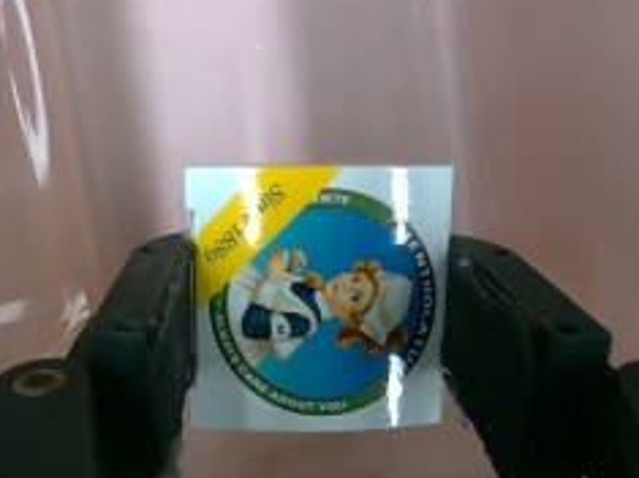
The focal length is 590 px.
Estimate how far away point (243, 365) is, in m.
0.104
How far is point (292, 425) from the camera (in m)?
0.105
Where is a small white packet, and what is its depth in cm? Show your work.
Position in the image: (319, 237)
Opposite edges: (319, 167), (319, 430)
Size in the image = 430 - 167 = 263 px
Physical size ≈ 4.7 cm
Depth = focal length * physical size / size in the image = 590 * 4.7 / 263 = 10.5 cm
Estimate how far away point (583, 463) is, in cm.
7.6
